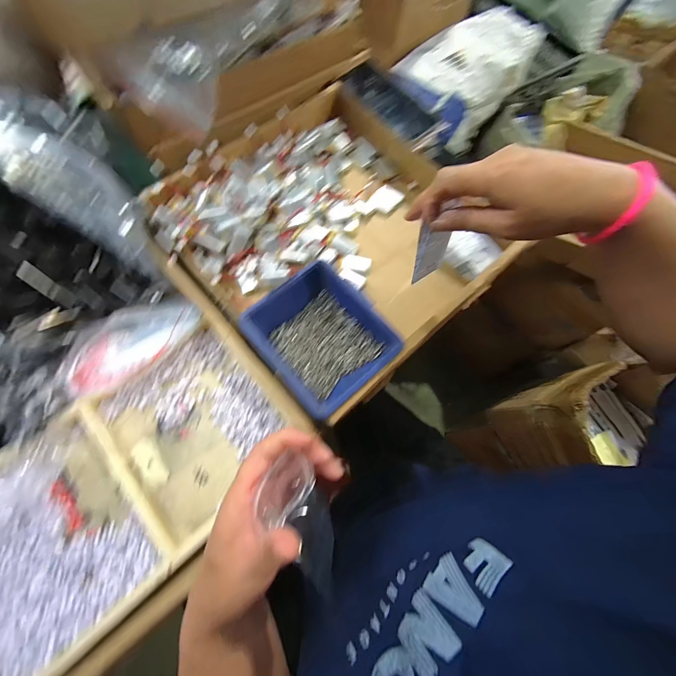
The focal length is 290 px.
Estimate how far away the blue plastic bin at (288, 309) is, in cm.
33.1
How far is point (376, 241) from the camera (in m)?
0.354
